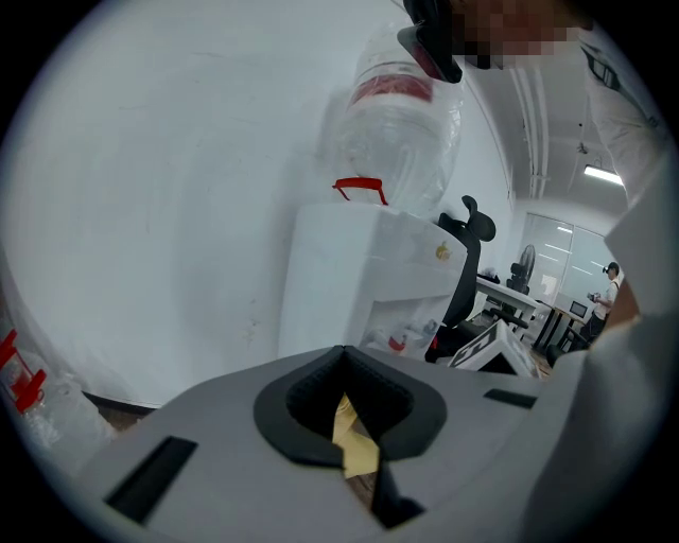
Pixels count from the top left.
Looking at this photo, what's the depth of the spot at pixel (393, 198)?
The distance between the lens and the spot at pixel (393, 198) is 9.2 inches.
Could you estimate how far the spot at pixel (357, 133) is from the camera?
In camera coordinates, the spot at pixel (357, 133) has a depth of 7.7 inches.
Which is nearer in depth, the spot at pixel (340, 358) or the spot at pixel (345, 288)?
Comparing how far the spot at pixel (340, 358) and the spot at pixel (345, 288) are from the camera, the nearer is the spot at pixel (340, 358).
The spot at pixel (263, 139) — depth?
The distance from the camera to the spot at pixel (263, 139) is 10.2 inches.
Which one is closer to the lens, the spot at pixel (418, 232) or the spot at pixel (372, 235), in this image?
Comparing the spot at pixel (418, 232) with the spot at pixel (372, 235), the nearer to the camera is the spot at pixel (372, 235).
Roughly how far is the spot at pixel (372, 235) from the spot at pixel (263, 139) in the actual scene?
The direct distance between the spot at pixel (372, 235) and the spot at pixel (263, 139) works out to 13.0 inches.
